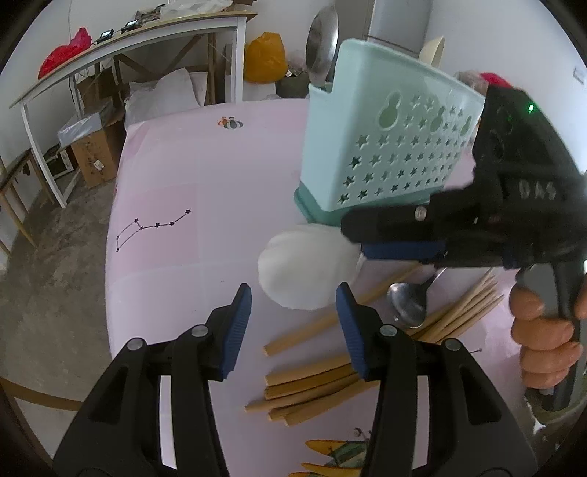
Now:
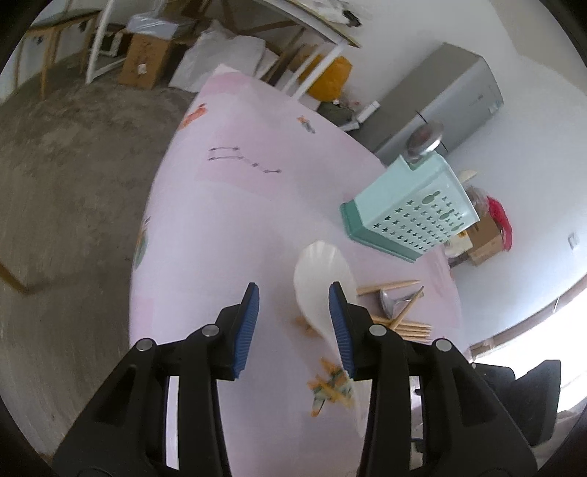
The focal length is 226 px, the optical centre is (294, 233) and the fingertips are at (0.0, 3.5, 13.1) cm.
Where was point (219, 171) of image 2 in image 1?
[124, 261]
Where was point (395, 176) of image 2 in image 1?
[320, 116]
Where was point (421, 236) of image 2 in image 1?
[425, 168]
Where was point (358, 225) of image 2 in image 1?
[320, 213]
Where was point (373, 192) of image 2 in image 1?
[311, 158]
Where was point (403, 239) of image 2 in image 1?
[401, 187]
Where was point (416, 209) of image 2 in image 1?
[383, 142]
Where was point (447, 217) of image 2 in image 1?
[442, 122]
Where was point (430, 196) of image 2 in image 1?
[386, 110]
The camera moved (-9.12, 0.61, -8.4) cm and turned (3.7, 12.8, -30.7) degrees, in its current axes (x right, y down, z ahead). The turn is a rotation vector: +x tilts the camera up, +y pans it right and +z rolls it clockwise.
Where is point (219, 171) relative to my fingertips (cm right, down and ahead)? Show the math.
Same point in image 1: (124, 261)
Lens distortion: too large to triangulate
Depth by eye ≈ 19.4 cm
Right of the camera ≈ -7.0 cm
Down from the camera ≈ -5.7 cm
Offset = (right, down, depth) - fingertips = (-7.0, -5.7, 19.4) - (0.0, 3.5, 13.1) = (-7.0, -9.2, 6.3) cm
Would closing now pinch that exact spot? no
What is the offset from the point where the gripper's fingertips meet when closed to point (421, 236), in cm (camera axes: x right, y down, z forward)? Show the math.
Same point in image 1: (425, 168)
Lens distortion: large, but it mostly cancels out here
Without the rotation = (425, 168) rotated by (-3.7, -12.8, 30.7) degrees = (375, 244)
Shift in x = 375 - 421 = -46 px
Pixels from centre = 375 - 294 = 81 px
Depth = (focal length × move right - pixels from centre × move ahead) / shift = (226 × (-9.12) - 81 × (-8.4)) / (-46) = (-2061.12 - (-680.4)) / (-46) = -1380.72 / (-46) = 30.0 cm
Right of the camera ≈ 18.9 cm
Down from the camera ≈ 0.5 cm
Offset = (right, down, depth) - fingertips = (18.9, 0.5, 30.0) - (0.0, 3.5, 13.1) = (18.9, -3.0, 16.9) cm
Would closing now pinch that exact spot? no
